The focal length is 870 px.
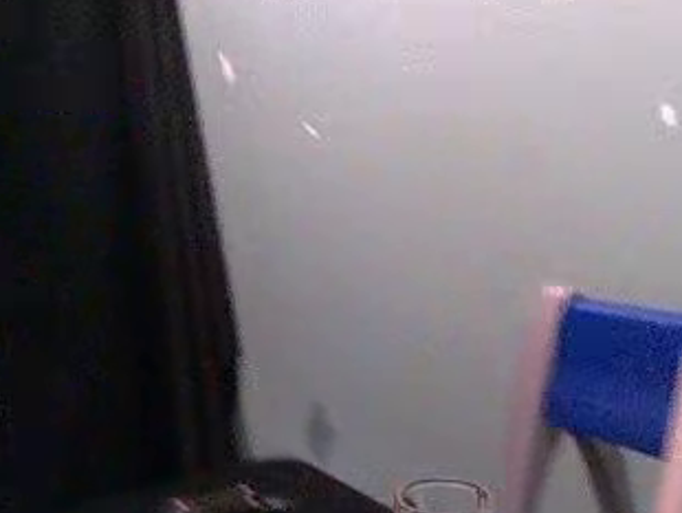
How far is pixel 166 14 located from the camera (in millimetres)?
1094

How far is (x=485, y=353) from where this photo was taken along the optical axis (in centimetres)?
69.4

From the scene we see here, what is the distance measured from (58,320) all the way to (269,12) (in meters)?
0.439

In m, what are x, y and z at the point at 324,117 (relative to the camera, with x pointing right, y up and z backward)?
(-0.014, 0.132, -0.858)

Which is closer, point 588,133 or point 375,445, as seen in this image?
point 588,133

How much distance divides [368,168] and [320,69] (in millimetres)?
116

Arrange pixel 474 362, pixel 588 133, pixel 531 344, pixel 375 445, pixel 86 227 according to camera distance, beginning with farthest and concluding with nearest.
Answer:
1. pixel 86 227
2. pixel 375 445
3. pixel 474 362
4. pixel 588 133
5. pixel 531 344

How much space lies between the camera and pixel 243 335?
1113 mm

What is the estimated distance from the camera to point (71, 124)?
1056 mm

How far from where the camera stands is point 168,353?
3.633ft

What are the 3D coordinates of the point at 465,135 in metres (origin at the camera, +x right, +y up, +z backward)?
(0.097, 0.092, -0.680)

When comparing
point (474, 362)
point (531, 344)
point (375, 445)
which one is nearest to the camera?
point (531, 344)

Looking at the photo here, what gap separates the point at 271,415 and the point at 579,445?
2.089 ft

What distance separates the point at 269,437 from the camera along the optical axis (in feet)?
3.596

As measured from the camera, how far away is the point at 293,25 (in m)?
0.880

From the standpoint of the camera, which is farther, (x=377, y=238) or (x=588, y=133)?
(x=377, y=238)

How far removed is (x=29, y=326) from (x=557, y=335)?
0.755 meters

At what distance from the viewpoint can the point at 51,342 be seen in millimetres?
1050

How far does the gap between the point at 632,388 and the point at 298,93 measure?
56.9 centimetres

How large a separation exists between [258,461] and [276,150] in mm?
368

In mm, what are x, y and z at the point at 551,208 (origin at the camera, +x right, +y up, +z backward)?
(148, 33, -608)

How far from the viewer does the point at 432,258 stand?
0.741m

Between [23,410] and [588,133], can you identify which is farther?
[23,410]
